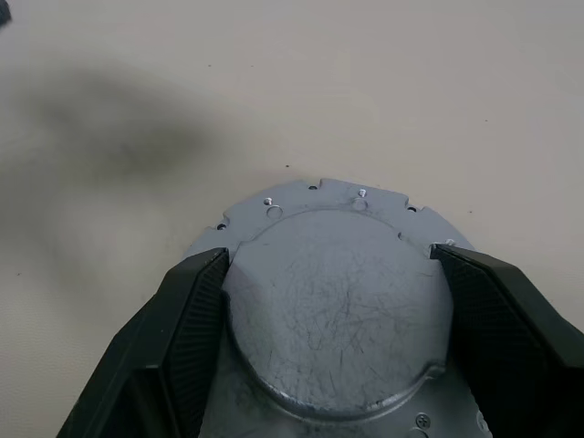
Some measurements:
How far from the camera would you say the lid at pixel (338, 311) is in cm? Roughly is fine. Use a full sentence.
The estimated depth of the lid at pixel (338, 311) from the camera is 8cm.

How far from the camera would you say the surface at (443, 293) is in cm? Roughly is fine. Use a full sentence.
The estimated depth of the surface at (443, 293) from the camera is 9cm.

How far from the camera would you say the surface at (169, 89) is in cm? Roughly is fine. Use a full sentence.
The estimated depth of the surface at (169, 89) from the camera is 19cm.

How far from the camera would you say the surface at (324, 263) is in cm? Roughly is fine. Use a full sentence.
The estimated depth of the surface at (324, 263) from the camera is 9cm.

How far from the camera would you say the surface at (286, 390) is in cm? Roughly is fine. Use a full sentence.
The estimated depth of the surface at (286, 390) from the camera is 7cm.

